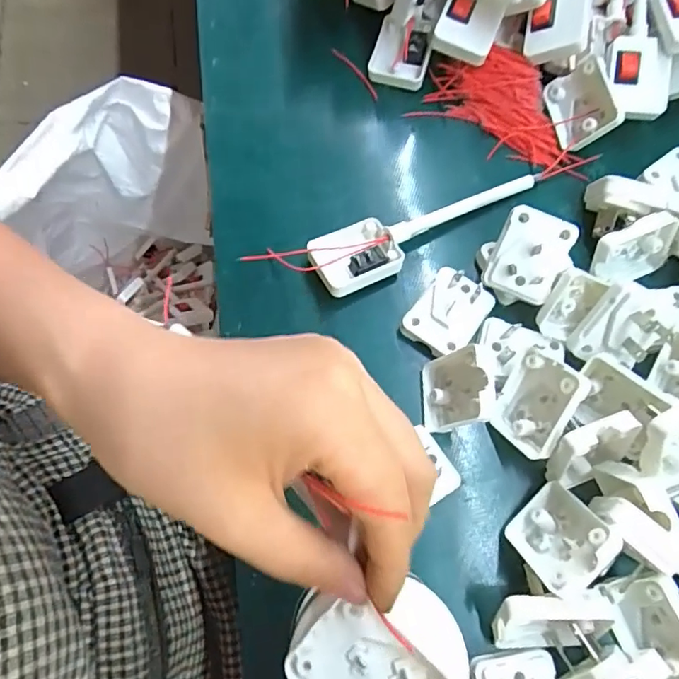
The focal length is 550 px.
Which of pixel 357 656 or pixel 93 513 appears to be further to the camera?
pixel 93 513

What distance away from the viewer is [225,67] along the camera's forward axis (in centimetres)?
38.0

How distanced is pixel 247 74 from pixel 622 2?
0.258 metres

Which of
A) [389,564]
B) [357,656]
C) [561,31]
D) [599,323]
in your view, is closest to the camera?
[389,564]

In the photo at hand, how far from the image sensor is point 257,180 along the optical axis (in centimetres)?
35.9

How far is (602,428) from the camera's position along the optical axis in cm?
25.7

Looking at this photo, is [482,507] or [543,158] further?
[543,158]

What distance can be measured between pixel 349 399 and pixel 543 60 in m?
0.312

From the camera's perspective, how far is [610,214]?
0.336 metres

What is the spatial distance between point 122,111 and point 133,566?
412 mm

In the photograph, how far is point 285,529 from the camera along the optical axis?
0.165 metres

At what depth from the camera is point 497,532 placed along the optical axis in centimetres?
28.2

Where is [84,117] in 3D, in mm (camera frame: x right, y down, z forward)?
(-231, -201, 493)

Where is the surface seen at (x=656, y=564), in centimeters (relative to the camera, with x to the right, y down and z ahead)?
(13.9, 9.9, 23.9)

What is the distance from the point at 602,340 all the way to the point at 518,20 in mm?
238

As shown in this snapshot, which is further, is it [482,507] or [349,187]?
[349,187]

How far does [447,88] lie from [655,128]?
5.84 inches

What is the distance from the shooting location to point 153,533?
331 mm

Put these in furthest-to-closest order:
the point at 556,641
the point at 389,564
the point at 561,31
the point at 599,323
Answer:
the point at 561,31 > the point at 599,323 > the point at 556,641 > the point at 389,564

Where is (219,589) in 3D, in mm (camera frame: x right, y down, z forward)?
(-74, 154, 336)

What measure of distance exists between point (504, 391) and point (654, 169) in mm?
186

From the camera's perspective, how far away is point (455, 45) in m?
0.351

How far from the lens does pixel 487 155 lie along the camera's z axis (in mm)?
355
